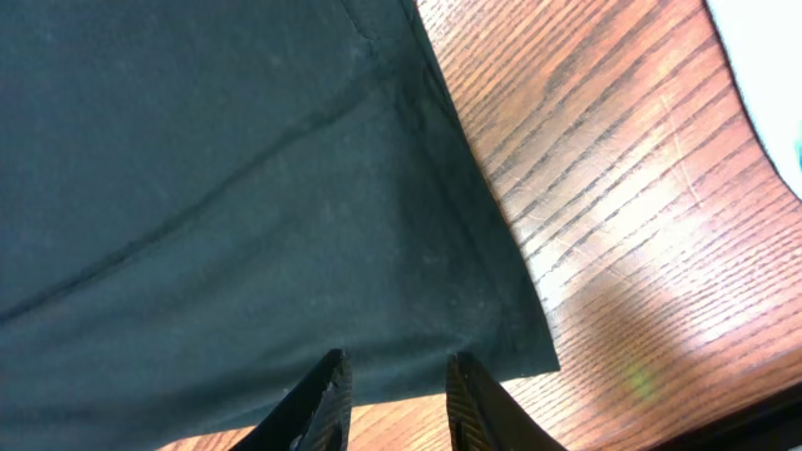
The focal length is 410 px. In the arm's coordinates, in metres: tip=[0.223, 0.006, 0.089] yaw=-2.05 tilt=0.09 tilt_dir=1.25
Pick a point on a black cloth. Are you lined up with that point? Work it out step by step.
Black cloth: pixel (252, 221)
Spot straight below the gripper: (417, 208)
Offset right in the picture ≈ -0.079 m
Offset up in the picture ≈ -0.012 m
Picture right, in the arm's axes = (cos(yaw), sin(yaw)) = (cos(-2.05), sin(-2.05)) = (-0.461, -0.887)
Picture up, in the arm's axes = (-sin(yaw), cos(yaw)) = (0.887, -0.461)
Move = offset right × picture right + offset up × picture up = -0.079 × (-0.461, -0.887) + (-0.012) × (0.887, -0.461) = (0.026, 0.076) m
New position = tip + move = (0.223, 0.006) + (0.026, 0.076) = (0.249, 0.082) m
Length of the move = √(0.026² + 0.076²) = 0.080 m
Lined up (within 0.02 m)? 0.080 ≥ 0.02, so no
